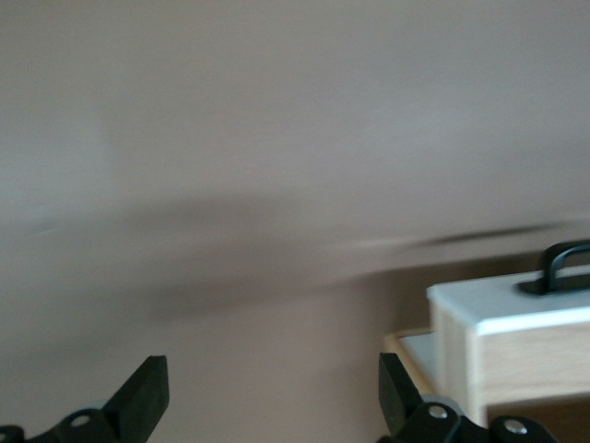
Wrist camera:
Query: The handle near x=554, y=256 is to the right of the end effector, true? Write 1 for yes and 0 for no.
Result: 1
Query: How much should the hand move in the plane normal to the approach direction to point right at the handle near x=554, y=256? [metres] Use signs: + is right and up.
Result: [0.220, 0.026]
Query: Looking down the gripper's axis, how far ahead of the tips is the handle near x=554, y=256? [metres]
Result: 0.128
